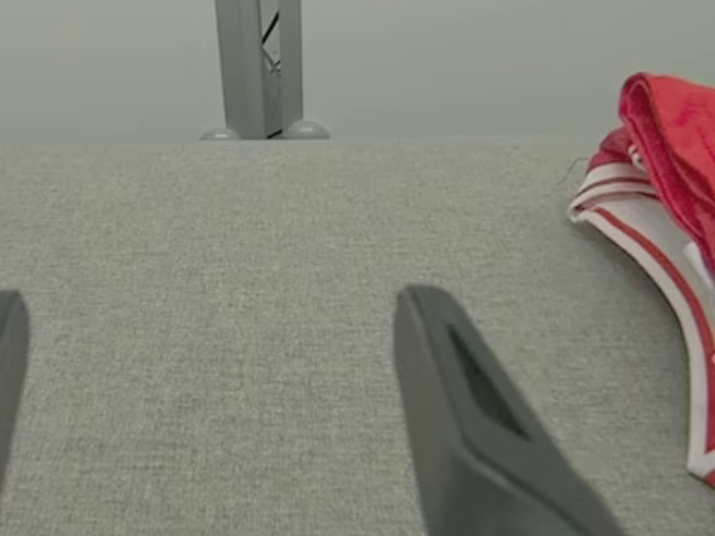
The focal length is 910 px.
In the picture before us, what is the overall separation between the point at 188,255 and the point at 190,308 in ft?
0.125

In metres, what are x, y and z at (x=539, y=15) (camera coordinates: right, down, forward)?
(0.134, -0.192, 0.717)

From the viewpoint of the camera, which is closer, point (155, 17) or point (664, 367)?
point (664, 367)

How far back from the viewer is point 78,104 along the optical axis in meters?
0.737

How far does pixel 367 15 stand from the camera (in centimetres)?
71.4

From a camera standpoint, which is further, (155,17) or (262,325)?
(155,17)

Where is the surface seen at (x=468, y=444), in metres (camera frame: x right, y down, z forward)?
(0.010, 0.016, 0.088)

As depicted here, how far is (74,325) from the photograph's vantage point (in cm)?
31.1

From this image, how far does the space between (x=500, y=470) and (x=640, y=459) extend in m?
0.199

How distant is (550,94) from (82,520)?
0.597 metres

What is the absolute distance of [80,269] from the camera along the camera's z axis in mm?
342

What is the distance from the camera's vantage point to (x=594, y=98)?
29.70 inches

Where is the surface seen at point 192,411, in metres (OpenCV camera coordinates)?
(-0.051, 0.044, 0.277)

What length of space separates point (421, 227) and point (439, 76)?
39.6 centimetres

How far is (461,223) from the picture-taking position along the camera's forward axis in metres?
0.378

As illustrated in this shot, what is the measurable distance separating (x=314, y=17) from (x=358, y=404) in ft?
1.628

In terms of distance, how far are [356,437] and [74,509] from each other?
83mm

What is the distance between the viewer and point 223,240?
14.32 inches

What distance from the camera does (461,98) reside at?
29.71 inches

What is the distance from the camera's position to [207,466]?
258 millimetres
